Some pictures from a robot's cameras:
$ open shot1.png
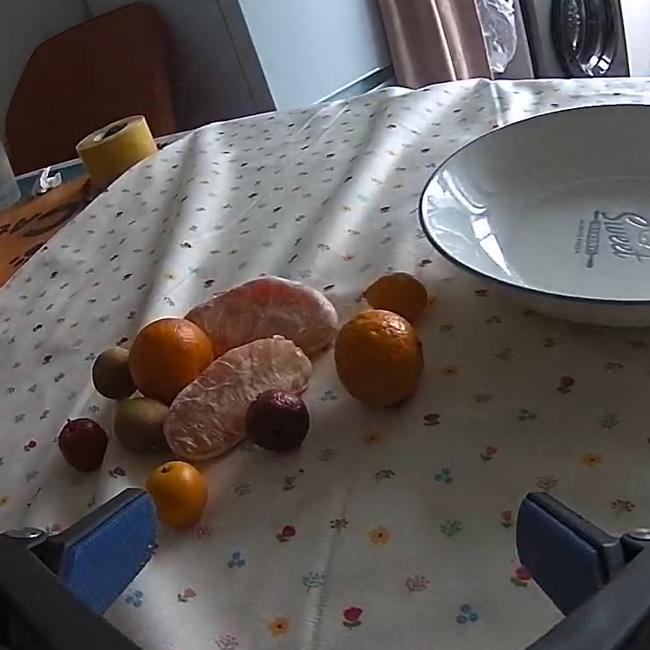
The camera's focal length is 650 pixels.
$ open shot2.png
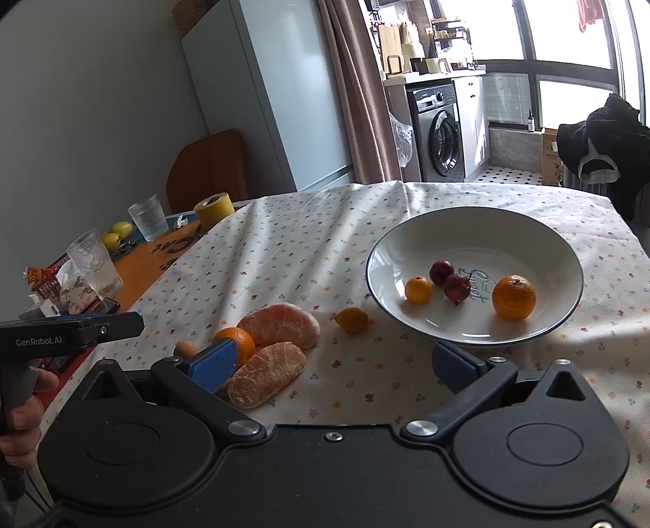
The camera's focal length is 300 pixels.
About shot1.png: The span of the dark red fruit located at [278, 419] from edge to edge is 0.03 m.
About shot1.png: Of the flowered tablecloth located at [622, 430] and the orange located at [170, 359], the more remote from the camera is the orange.
